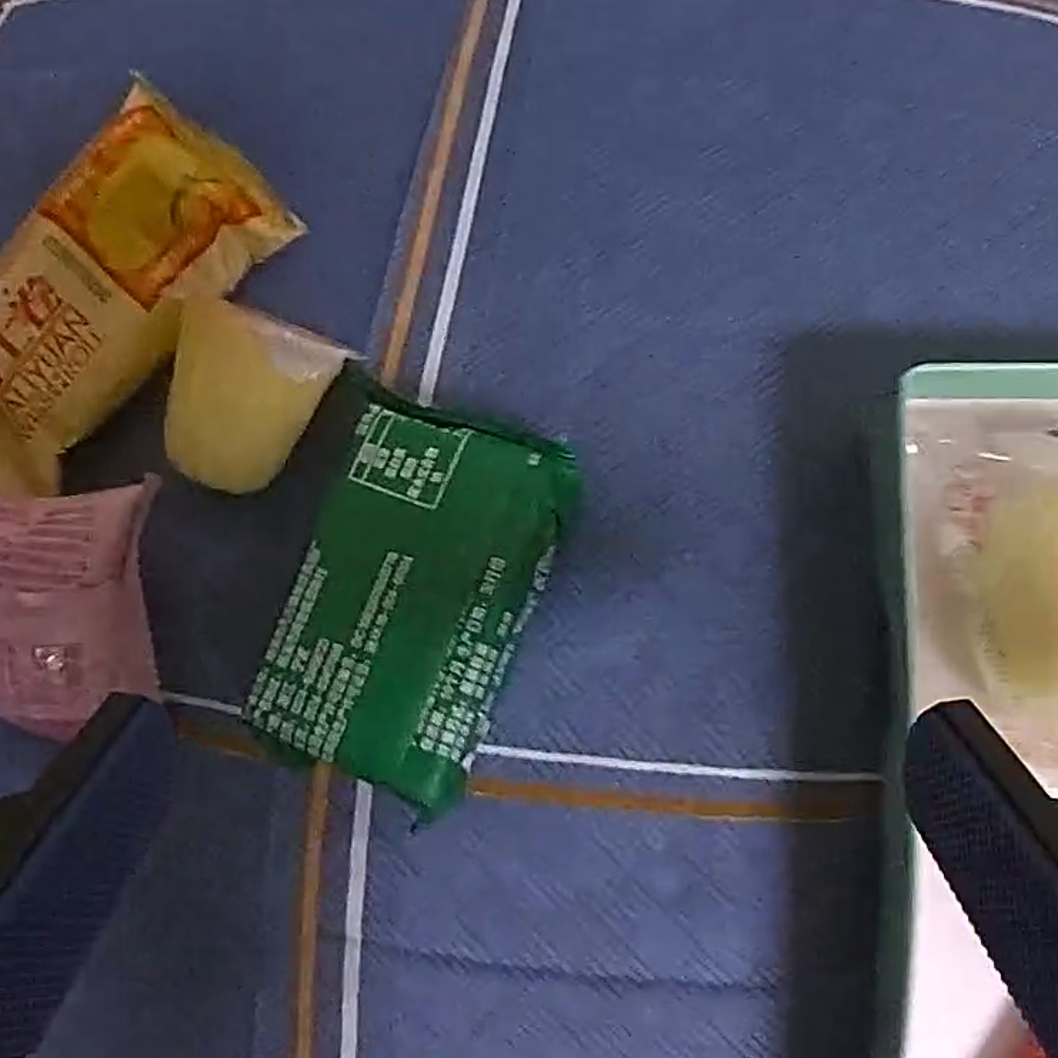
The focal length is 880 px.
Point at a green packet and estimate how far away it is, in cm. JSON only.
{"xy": [441, 517], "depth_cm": 16.0}
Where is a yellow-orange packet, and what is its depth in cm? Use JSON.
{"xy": [163, 213], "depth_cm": 18.7}
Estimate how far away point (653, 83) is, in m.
0.222
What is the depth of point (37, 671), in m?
0.149
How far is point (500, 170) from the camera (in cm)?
21.5
